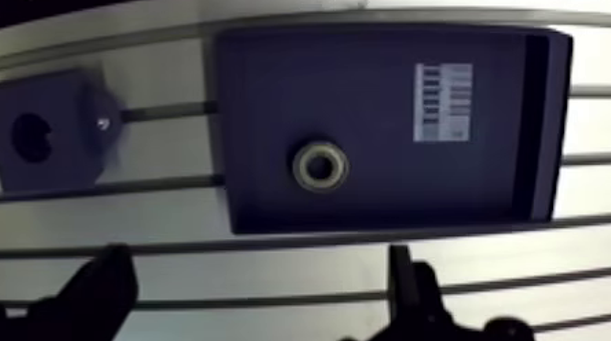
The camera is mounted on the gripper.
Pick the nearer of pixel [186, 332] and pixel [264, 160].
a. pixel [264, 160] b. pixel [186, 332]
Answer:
a
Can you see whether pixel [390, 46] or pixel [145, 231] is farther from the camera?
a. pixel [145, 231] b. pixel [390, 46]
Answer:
a
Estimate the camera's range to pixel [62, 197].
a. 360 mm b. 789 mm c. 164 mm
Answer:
a
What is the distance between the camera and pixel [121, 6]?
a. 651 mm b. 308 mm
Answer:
b
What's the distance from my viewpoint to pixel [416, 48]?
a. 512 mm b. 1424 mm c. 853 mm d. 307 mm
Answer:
d
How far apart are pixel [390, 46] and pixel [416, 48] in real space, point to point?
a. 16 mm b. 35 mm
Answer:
a
